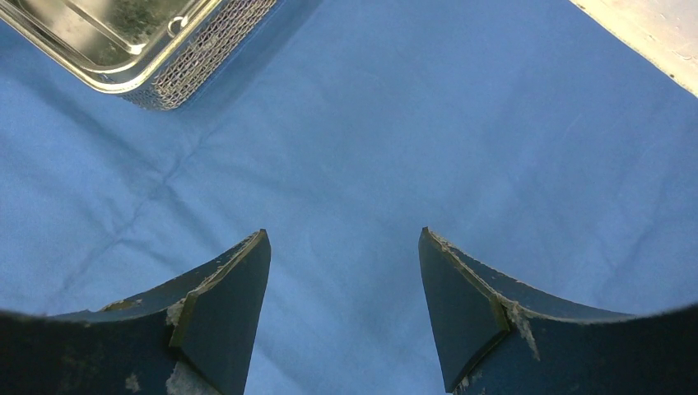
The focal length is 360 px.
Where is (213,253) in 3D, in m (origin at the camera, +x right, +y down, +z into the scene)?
(-0.102, 0.042, 0.272)

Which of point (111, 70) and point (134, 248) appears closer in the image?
point (111, 70)

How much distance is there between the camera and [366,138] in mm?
293

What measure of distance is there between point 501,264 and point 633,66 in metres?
0.22

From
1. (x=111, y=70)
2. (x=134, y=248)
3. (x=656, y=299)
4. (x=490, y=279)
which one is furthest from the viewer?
(x=656, y=299)

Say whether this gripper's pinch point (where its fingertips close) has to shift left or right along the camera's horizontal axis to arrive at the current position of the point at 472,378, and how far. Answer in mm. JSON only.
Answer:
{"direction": "right", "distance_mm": 32}

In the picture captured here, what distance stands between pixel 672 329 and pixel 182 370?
7.8 centimetres

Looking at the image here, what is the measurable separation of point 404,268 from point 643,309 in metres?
0.20

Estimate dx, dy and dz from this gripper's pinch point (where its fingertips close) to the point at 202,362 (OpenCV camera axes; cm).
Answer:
(-3.1, 2.0, -7.0)

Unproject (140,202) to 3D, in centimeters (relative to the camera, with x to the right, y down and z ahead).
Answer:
(-16.0, 0.3, 27.3)

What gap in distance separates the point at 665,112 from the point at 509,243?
0.19m

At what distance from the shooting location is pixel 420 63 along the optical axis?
30.6 centimetres

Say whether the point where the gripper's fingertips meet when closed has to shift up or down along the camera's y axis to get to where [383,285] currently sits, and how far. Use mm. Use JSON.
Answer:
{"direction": "down", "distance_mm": 51}

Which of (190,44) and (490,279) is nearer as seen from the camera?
(490,279)

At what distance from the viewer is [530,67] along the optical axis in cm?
31.2

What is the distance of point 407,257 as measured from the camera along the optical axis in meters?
0.28

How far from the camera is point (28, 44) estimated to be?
28.3cm

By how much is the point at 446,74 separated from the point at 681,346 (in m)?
0.30

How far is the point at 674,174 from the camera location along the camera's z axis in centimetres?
30.6

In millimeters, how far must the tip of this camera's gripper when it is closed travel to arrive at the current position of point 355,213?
135

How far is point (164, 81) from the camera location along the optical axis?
23.8 cm

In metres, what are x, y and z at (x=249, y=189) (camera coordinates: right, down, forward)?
(-0.077, -0.007, 0.281)

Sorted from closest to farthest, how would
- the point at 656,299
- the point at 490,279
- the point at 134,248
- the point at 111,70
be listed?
the point at 490,279, the point at 111,70, the point at 134,248, the point at 656,299

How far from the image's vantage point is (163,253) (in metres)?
0.27

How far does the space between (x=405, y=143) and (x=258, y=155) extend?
0.12 m

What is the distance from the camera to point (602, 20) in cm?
34.5

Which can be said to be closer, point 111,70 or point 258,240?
point 258,240
